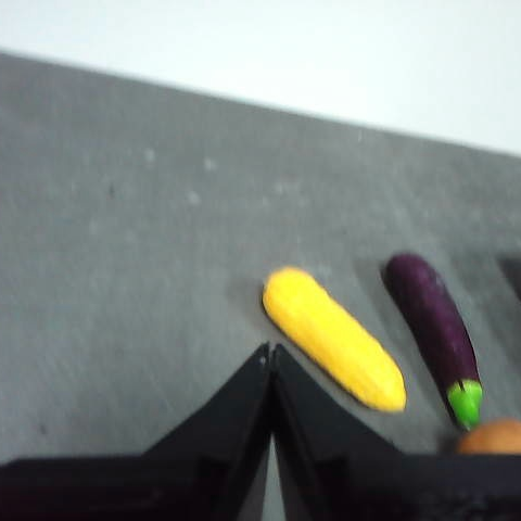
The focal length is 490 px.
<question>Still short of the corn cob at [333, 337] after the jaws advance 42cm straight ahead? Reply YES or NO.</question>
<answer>NO.</answer>
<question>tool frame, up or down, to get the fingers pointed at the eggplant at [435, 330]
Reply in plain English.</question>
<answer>To aim directly at the eggplant at [435, 330], the end effector must shift, in its own frame, down.</answer>
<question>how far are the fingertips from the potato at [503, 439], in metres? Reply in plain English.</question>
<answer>Measured at the fingertips, my distance to the potato at [503, 439] is 0.233m.</answer>
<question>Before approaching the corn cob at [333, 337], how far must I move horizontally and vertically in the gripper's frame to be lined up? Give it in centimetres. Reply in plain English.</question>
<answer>The sideways and vertical offset from the gripper's axis to the corn cob at [333, 337] is 4.5cm to the right and 10.2cm down.</answer>
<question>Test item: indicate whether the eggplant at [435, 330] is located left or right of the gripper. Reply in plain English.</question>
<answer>Relative to the end effector, the eggplant at [435, 330] falls on the right.</answer>
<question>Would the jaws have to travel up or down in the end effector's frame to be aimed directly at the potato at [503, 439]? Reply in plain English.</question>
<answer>In the gripper's frame, the vertical direction toward the potato at [503, 439] is down.</answer>
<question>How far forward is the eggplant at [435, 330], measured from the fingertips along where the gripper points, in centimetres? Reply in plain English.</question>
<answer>The remaining forward travel before the fingers are even with the eggplant at [435, 330] is 23.8cm.</answer>
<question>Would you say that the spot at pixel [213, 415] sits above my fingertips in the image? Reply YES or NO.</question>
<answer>NO.</answer>
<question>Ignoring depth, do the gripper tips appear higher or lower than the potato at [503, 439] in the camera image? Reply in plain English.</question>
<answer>The gripper tips are higher in the camera image.</answer>
